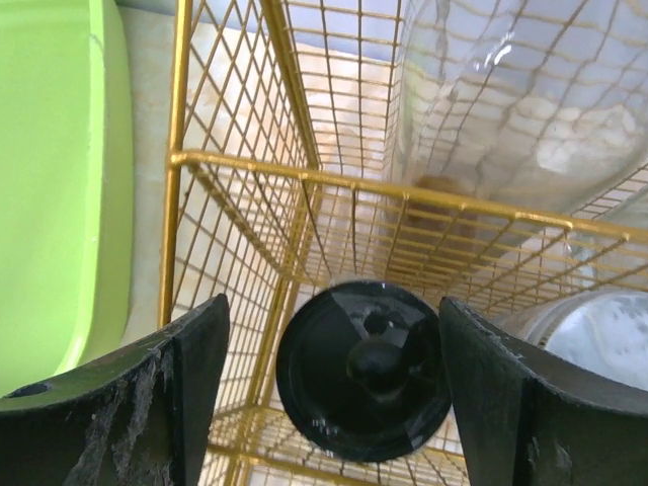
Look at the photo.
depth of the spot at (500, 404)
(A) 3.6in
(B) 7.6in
A
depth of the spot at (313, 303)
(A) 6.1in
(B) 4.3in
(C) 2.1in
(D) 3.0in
A
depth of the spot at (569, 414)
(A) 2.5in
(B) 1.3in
A
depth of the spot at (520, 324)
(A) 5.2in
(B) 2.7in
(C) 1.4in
A
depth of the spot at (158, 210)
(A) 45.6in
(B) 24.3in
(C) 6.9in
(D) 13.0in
D
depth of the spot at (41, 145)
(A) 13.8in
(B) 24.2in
A
